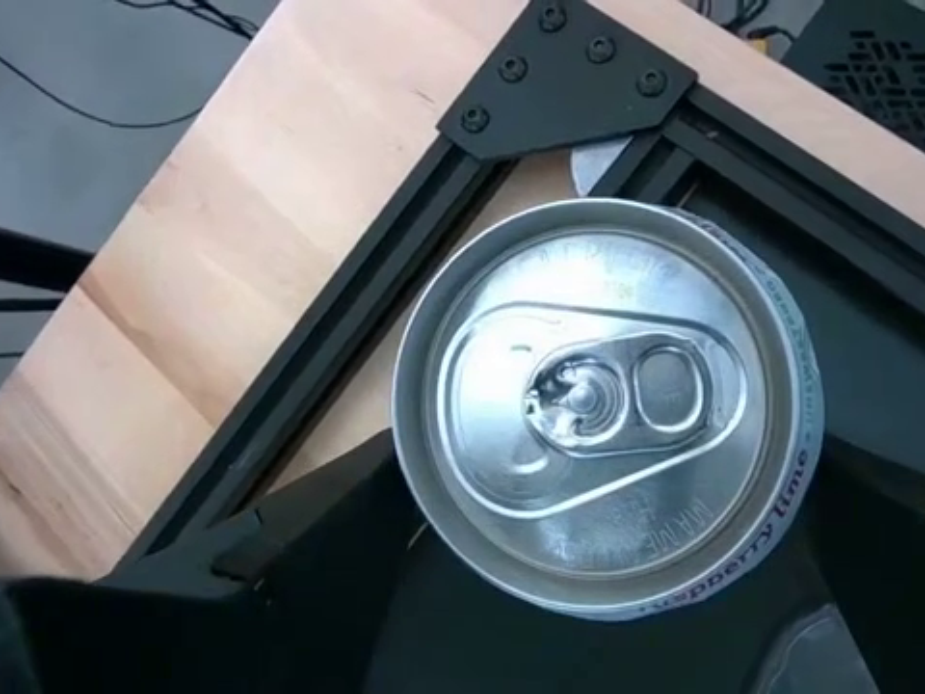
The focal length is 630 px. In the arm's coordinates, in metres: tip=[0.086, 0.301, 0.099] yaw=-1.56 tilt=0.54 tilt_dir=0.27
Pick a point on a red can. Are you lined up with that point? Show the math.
Red can: pixel (604, 409)
Going straight down, the gripper lands at: (605, 462)
Offset right in the image ≈ 0.001 m
Offset up in the image ≈ 0.007 m
Image right, in the arm's axes = (cos(yaw), sin(yaw)) = (cos(-1.56), sin(-1.56)) = (0.011, -1.000)
Image up, in the arm's axes = (-sin(yaw), cos(yaw)) = (1.000, 0.011)
Move = offset right × image right + offset up × image up = 0.001 × (0.011, -1.000) + 0.007 × (1.000, 0.011) = (0.007, -0.001) m
Goal = tip + move = (0.086, 0.301) + (0.007, -0.001) = (0.093, 0.300) m
Distance to move = √(0.007² + (-0.001)²) = 0.007 m
Lined up (within 0.02 m)? 0.007 < 0.02, so yes
